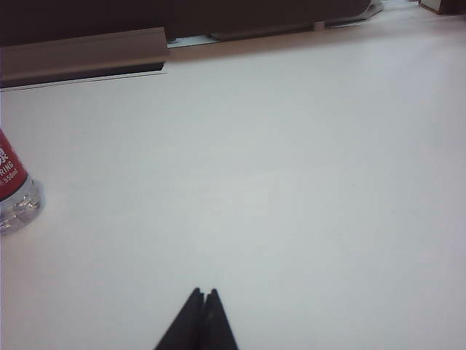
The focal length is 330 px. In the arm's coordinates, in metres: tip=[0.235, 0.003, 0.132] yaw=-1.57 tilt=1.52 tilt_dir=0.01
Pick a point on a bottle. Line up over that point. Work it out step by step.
Bottle: pixel (13, 191)
Spot straight below the gripper: below the picture
Offset right in the picture ≈ -0.214 m
Offset up in the picture ≈ 0.184 m
Picture right, in the arm's axes = (cos(yaw), sin(yaw)) = (cos(-1.57), sin(-1.57)) = (0.001, -1.000)
Picture up, in the arm's axes = (-sin(yaw), cos(yaw)) = (1.000, 0.001)
Move = offset right * picture right + offset up * picture up = -0.214 * (0.001, -1.000) + 0.184 * (1.000, 0.001) = (0.184, 0.214) m
Target = tip + move = (0.235, 0.003) + (0.184, 0.214) = (0.419, 0.217) m
Distance to move = sqrt(0.184^2 + 0.214^2) = 0.282 m
Lined up already (within 0.02 m)? 0.282 >= 0.02, so no
